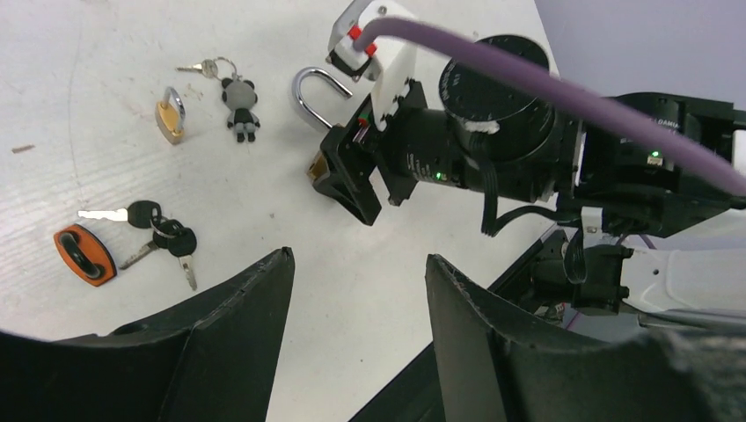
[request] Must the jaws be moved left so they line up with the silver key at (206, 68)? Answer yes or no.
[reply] yes
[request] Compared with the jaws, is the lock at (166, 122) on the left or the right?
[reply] left
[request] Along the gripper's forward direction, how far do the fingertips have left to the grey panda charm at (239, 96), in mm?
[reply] 214 millimeters
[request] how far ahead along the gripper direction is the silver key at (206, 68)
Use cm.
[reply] 23.2 centimeters
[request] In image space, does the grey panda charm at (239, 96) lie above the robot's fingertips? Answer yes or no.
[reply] yes
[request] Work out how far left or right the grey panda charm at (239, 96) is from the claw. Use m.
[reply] 0.114 meters to the left
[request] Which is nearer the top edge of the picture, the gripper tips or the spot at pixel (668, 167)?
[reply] the spot at pixel (668, 167)
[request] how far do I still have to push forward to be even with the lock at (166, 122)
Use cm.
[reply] 16.2 centimeters
